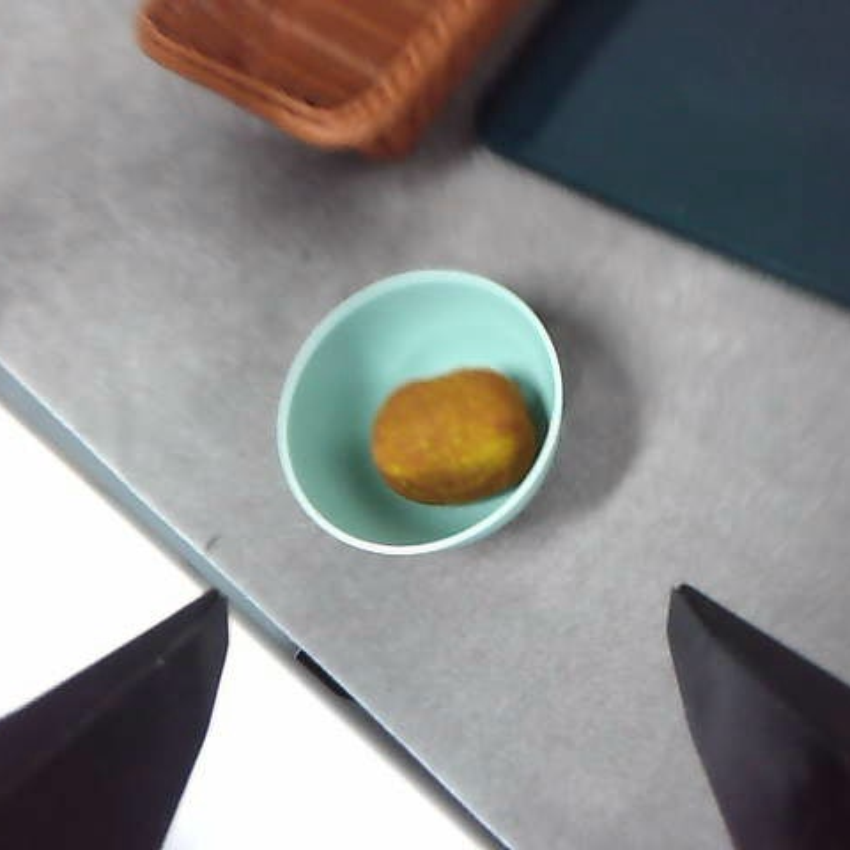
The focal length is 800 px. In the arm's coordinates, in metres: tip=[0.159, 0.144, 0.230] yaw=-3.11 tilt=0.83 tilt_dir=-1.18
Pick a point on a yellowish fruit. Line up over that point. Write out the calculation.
Yellowish fruit: pixel (455, 436)
Going straight down, the gripper lands at: (643, 697)
Error right in the picture: about -0.058 m
Error up in the picture: about 0.096 m
Picture right, in the arm's axes = (cos(yaw), sin(yaw)) = (cos(-3.11), sin(-3.11)) = (-1.000, -0.032)
Picture up, in the arm's axes = (-sin(yaw), cos(yaw)) = (0.032, -1.000)
Move = error right * picture right + error up * picture up = -0.058 * (-1.000, -0.032) + 0.096 * (0.032, -1.000) = (0.061, -0.094) m
New position = tip + move = (0.159, 0.144) + (0.061, -0.094) = (0.220, 0.050) m
Length of the move = sqrt(0.061^2 + (-0.094)^2) = 0.112 m
Lined up to begin with (within 0.02 m)? 0.112 >= 0.02, so no
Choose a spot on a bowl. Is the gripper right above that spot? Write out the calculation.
Bowl: pixel (332, 381)
Going straight down, the gripper lands at: (643, 697)
Error right in the picture: about -0.117 m
Error up in the picture: about 0.130 m
Picture right, in the arm's axes = (cos(yaw), sin(yaw)) = (cos(-3.11), sin(-3.11)) = (-1.000, -0.032)
Picture up, in the arm's axes = (-sin(yaw), cos(yaw)) = (0.032, -1.000)
Move = error right * picture right + error up * picture up = -0.117 * (-1.000, -0.032) + 0.130 * (0.032, -1.000) = (0.121, -0.126) m
New position = tip + move = (0.159, 0.144) + (0.121, -0.126) = (0.280, 0.018) m
Length of the move = sqrt(0.121^2 + (-0.126)^2) = 0.175 m
Lined up (within 0.02 m)? 0.175 >= 0.02, so no
